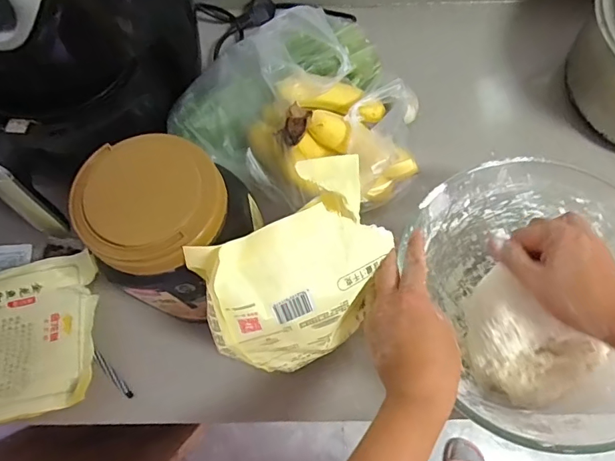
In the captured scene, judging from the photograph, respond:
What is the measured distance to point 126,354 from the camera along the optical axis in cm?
52.1

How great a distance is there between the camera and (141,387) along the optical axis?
1.698 ft

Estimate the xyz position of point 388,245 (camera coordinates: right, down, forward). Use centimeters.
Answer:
(6.5, 1.2, 36.5)

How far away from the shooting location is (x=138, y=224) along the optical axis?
0.346 meters

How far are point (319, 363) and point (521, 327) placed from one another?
8.59 inches

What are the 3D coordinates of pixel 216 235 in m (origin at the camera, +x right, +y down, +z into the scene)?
(-0.070, 0.004, 0.364)

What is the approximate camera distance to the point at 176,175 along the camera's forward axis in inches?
13.84

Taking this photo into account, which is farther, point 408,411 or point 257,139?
point 257,139

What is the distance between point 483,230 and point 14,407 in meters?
0.530

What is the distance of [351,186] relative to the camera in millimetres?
345

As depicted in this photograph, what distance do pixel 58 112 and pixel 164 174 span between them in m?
0.237

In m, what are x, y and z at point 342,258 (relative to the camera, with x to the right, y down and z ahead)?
(0.028, 0.022, 0.363)

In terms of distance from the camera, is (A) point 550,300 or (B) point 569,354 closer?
(A) point 550,300

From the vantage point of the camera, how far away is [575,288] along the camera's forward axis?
348mm

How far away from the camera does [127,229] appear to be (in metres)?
0.345

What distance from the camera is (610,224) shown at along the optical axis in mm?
458

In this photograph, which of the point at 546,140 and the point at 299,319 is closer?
the point at 299,319

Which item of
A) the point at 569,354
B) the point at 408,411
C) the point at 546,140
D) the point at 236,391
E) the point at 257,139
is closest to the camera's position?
the point at 408,411

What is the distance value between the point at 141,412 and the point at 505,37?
69.6 cm

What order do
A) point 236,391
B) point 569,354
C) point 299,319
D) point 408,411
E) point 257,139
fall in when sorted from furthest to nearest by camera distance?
point 236,391
point 257,139
point 569,354
point 299,319
point 408,411

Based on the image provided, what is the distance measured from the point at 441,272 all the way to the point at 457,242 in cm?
3.9

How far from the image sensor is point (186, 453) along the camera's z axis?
116.7 centimetres

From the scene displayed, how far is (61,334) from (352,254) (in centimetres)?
34.3
